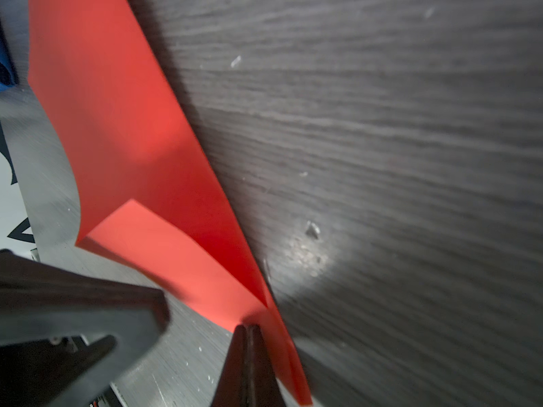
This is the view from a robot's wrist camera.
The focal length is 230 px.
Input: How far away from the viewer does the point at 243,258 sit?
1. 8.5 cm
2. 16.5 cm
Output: 1
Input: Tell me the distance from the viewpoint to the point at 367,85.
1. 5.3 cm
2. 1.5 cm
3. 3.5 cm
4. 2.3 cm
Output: 1
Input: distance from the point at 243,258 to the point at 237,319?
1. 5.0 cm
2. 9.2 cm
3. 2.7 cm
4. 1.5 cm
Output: 3
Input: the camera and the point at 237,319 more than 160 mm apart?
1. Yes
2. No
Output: 2
